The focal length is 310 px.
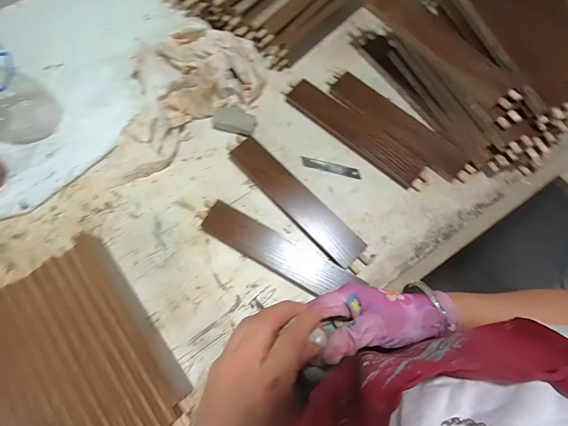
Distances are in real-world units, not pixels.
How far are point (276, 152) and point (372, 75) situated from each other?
227 mm

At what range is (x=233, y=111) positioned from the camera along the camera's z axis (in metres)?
0.511

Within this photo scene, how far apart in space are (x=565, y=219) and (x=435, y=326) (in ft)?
4.971

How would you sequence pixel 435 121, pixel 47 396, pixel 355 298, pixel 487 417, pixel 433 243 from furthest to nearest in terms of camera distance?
pixel 435 121, pixel 433 243, pixel 47 396, pixel 355 298, pixel 487 417

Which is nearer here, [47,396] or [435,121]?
[47,396]

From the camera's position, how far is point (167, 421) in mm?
359

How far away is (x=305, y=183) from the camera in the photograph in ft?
1.642

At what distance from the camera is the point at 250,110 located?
53.6 cm

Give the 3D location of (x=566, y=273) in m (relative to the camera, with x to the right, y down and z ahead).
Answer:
(1.287, 0.274, 1.403)

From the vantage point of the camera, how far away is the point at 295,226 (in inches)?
18.74

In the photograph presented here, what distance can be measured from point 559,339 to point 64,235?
23.12 inches

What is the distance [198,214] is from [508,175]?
0.505m

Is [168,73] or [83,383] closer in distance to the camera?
[83,383]

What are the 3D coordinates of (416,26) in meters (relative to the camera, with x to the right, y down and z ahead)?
(0.202, -0.283, 0.468)

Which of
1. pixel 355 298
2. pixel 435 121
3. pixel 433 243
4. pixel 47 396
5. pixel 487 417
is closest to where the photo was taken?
pixel 487 417

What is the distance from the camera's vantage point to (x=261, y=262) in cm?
46.1

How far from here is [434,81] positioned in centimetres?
49.6

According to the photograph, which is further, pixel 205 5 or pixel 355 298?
pixel 205 5

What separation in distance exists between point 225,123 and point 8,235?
14.85 inches

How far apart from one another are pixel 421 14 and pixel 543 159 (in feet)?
0.981

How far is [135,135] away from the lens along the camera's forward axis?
50.5cm

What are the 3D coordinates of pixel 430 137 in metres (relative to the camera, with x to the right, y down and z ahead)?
(0.244, -0.127, 0.514)

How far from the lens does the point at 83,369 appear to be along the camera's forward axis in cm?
37.2
